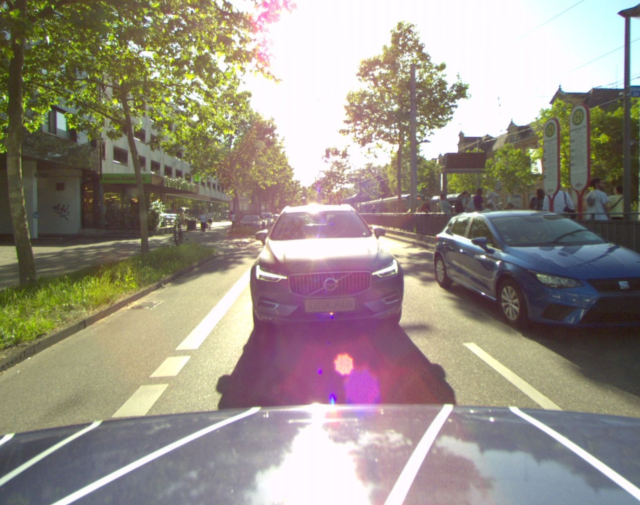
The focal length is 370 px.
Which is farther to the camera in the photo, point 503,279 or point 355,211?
point 355,211

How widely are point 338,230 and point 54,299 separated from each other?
478 cm

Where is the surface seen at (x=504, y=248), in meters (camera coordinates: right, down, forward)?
(3.19, -0.08, 6.45)

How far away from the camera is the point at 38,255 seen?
1401 cm

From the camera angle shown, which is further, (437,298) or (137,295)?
(137,295)

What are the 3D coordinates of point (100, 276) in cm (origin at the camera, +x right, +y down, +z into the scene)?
(-514, 54, 888)

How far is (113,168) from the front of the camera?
30598mm

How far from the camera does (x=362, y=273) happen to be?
4.35 metres

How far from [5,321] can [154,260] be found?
486 centimetres

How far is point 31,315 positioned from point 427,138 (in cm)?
2179

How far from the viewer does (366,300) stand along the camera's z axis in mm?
4169

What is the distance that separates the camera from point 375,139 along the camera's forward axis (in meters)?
23.5

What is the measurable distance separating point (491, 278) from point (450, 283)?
4.69ft

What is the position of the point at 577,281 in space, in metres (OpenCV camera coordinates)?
(3.06, 0.33, 4.46)

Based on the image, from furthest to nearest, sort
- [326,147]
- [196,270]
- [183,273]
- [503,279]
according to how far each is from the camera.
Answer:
1. [326,147]
2. [196,270]
3. [183,273]
4. [503,279]

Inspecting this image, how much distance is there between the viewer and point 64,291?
6567 millimetres

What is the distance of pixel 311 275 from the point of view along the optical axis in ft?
14.1

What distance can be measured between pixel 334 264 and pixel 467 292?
259cm

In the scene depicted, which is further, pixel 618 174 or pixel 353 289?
pixel 618 174

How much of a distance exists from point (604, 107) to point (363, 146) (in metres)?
46.2

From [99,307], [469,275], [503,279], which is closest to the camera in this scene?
[503,279]

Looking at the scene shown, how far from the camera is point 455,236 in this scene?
6733 mm

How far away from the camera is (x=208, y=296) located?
25.5 ft
